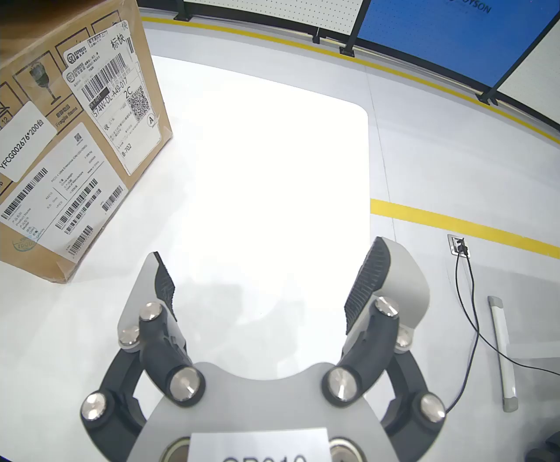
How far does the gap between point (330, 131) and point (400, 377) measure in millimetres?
347

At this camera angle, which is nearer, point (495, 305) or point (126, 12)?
point (126, 12)

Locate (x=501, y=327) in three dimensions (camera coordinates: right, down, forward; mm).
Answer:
(999, 433, 843)

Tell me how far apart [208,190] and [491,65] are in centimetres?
280.7

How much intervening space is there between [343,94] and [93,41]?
1.654m

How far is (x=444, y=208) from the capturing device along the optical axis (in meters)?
1.122

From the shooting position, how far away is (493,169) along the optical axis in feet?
4.449

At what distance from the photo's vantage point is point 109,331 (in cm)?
18.9

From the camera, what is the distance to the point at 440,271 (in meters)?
0.938

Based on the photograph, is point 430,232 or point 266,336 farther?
point 430,232

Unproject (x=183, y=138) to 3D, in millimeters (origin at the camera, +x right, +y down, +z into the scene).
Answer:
(-128, -126, 297)

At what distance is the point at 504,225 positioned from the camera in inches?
44.72

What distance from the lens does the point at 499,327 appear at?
84.3 cm

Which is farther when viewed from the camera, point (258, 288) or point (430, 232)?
point (430, 232)

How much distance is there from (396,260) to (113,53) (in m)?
0.273

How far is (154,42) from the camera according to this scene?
149.7 centimetres

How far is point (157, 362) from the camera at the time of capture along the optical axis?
0.063m

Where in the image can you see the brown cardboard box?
[65,144]
